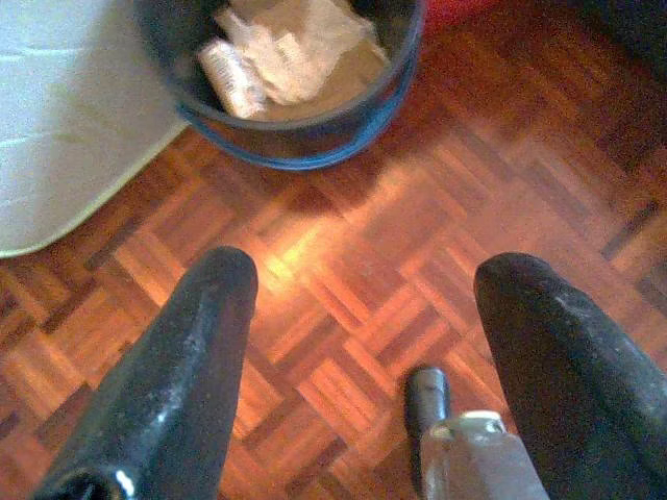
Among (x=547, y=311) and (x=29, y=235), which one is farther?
(x=29, y=235)

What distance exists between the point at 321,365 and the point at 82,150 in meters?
0.487

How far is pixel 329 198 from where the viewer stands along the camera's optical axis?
27.47 inches

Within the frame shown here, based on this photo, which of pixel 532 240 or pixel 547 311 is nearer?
pixel 547 311

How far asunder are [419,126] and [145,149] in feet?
1.519

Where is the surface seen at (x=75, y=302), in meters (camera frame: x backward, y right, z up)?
(-0.745, -0.455, -0.092)

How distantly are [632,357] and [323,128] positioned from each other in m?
0.442

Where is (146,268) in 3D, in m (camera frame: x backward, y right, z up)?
(-0.734, -0.324, -0.030)

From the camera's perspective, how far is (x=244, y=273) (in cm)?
9.1

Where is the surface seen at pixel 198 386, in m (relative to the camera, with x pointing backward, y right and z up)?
(-0.062, -0.020, -0.020)

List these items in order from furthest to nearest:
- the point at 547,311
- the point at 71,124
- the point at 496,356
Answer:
1. the point at 71,124
2. the point at 496,356
3. the point at 547,311

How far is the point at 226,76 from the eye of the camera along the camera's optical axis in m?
0.563

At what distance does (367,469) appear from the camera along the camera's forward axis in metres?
0.651

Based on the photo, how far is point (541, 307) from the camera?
75mm

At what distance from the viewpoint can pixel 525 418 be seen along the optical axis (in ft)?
0.264

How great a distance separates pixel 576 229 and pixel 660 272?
0.142 metres

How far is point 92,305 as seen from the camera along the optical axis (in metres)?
0.740

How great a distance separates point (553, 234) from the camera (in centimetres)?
65.7

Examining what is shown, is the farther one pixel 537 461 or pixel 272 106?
pixel 272 106

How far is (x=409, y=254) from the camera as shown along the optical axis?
26.57 inches

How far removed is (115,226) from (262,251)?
27.6 cm

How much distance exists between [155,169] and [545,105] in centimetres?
67.1

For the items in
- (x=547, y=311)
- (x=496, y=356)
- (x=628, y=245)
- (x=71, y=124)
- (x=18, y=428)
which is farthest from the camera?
(x=18, y=428)
